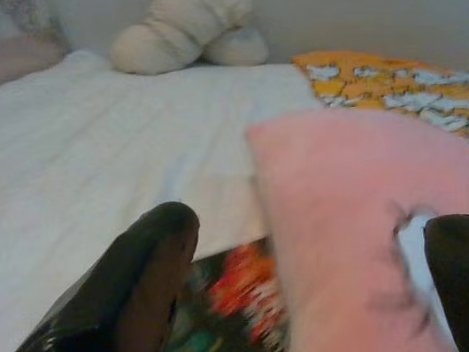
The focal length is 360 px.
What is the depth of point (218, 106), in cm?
78.5
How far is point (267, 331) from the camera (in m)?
0.292
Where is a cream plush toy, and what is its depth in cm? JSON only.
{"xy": [185, 26], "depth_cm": 102.7}
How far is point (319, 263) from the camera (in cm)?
22.1
